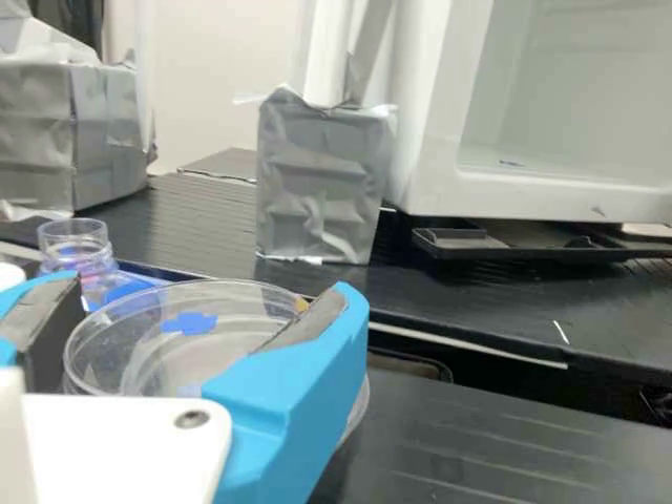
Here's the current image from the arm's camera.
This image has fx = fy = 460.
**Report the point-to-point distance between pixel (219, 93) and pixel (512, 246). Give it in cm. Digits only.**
89

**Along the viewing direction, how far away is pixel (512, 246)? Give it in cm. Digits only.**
38

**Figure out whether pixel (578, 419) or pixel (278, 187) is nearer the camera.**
pixel (578, 419)

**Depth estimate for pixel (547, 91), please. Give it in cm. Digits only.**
60

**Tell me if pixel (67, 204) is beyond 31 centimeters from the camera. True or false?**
true

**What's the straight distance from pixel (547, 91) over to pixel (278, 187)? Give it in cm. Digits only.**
44

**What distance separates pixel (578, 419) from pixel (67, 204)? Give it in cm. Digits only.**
40

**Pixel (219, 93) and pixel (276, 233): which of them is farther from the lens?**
pixel (219, 93)

